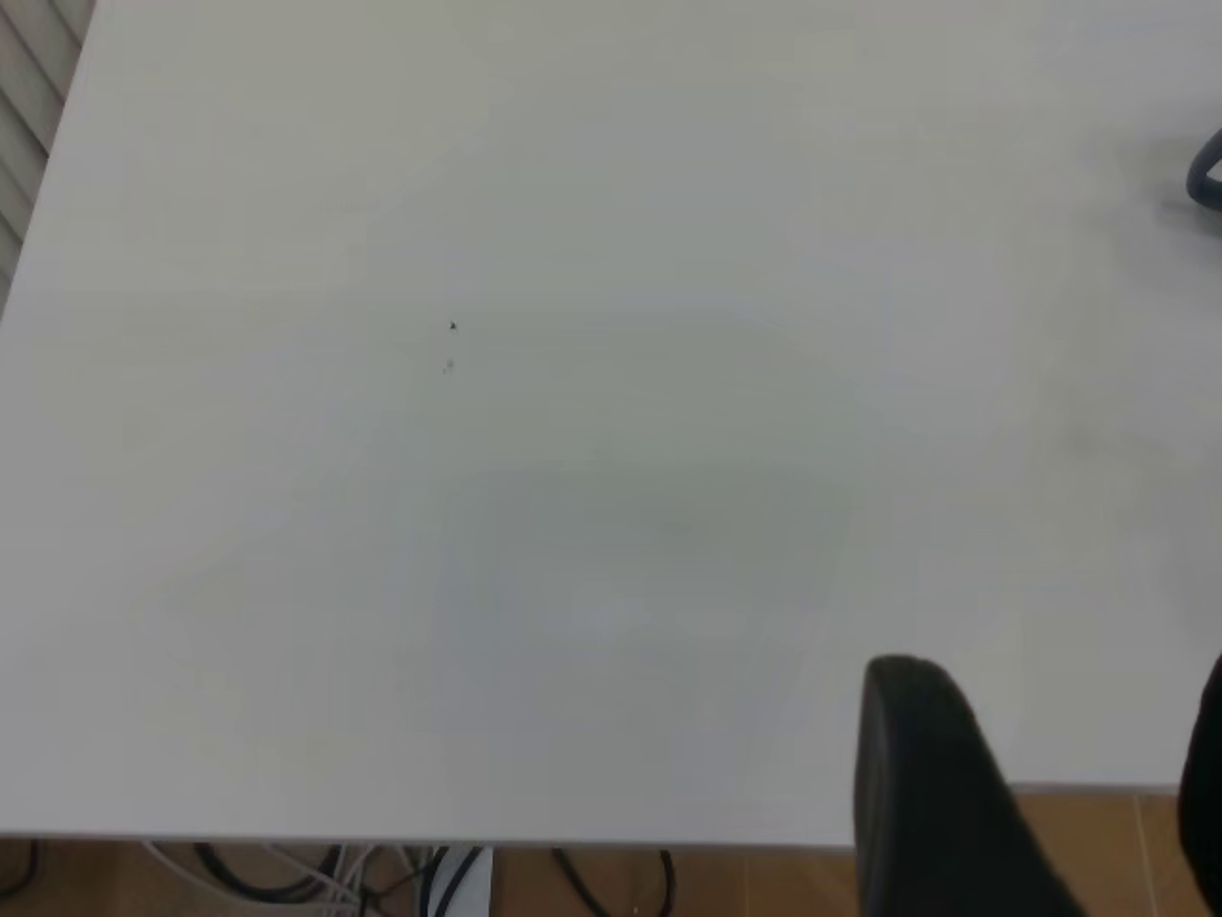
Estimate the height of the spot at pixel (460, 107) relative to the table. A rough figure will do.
0 inches.
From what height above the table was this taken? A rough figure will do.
18 inches.
